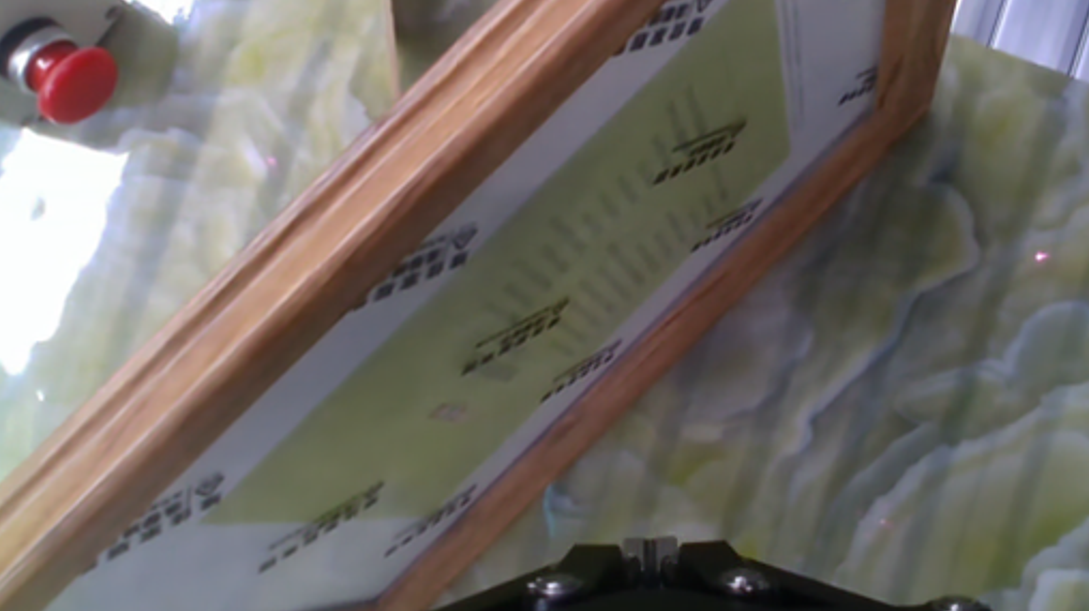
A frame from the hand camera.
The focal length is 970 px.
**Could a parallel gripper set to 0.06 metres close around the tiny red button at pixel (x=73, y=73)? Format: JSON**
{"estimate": true}

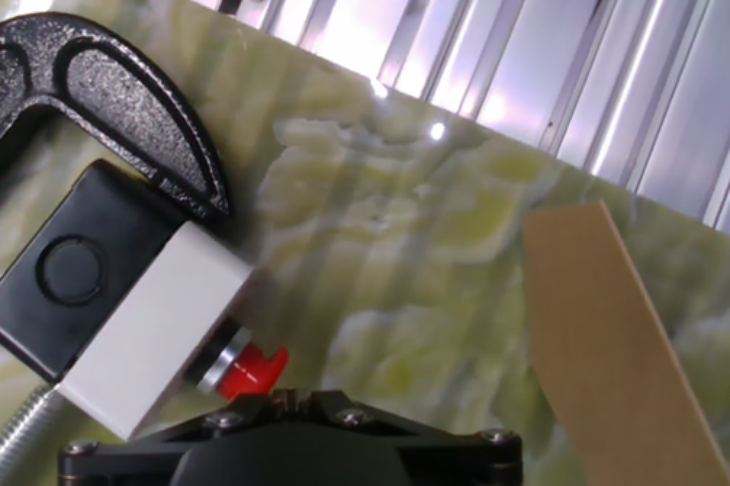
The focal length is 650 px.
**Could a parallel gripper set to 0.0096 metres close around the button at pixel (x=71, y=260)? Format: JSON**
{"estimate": false}

